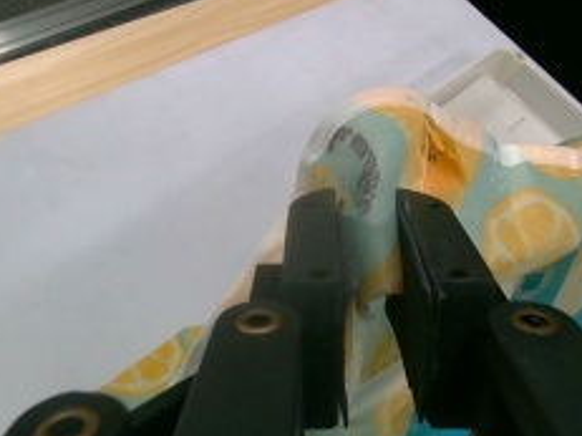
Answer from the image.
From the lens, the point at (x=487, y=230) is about 13.4 centimeters away.
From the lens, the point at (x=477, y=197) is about 13.6 centimeters away.
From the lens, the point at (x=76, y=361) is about 32.8 centimeters away.
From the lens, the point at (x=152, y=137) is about 41.6 centimeters away.
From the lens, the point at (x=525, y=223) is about 13.6 centimeters away.
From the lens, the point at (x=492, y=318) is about 6.9 centimeters away.
